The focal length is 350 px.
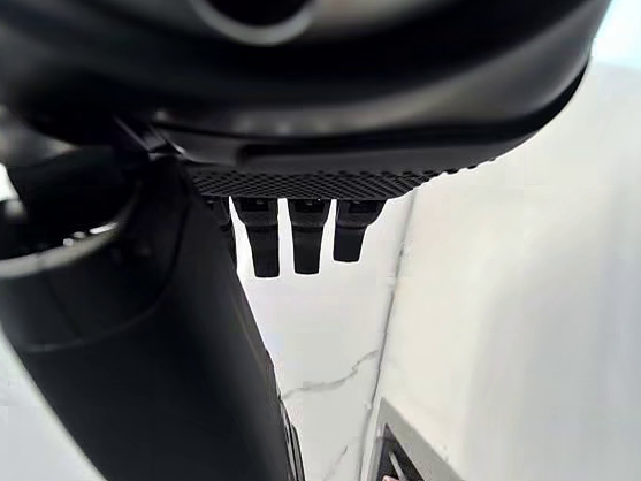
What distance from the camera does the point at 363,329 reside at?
0.59 meters

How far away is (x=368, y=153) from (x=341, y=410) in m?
0.59

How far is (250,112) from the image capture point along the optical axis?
54 millimetres

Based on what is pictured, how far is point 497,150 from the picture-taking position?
0.07m

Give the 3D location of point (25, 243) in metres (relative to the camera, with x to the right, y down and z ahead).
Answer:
(-0.045, 0.000, 0.051)

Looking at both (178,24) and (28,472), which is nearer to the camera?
(178,24)

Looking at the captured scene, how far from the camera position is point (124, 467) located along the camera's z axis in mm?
56

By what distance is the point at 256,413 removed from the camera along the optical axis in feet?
0.23

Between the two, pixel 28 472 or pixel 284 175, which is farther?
pixel 28 472

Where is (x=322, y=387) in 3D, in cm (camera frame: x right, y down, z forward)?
(0.3, 24.5, 57.4)

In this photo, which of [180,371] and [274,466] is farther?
[274,466]

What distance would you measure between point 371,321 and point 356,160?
553mm

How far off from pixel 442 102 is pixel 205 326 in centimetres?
5.3

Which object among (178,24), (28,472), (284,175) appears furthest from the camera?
(28,472)

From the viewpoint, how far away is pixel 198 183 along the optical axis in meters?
0.08

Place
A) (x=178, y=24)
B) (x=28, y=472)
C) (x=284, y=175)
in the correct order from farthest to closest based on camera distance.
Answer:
(x=28, y=472), (x=284, y=175), (x=178, y=24)

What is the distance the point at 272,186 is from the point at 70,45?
4.8 cm

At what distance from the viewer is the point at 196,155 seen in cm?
5.9

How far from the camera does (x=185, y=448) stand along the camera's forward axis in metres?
0.06

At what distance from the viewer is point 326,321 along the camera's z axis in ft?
1.93

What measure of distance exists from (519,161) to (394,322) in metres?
0.36

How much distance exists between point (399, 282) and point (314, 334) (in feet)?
0.55

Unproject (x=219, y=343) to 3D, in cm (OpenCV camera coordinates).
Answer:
(-1.8, 1.9, 6.2)
